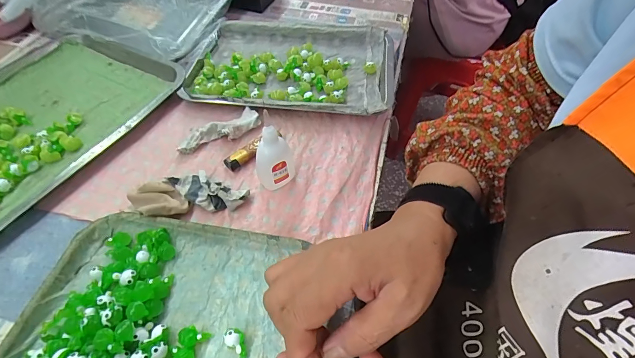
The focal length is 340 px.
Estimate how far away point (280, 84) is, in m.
0.505
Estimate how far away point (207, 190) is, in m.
0.370
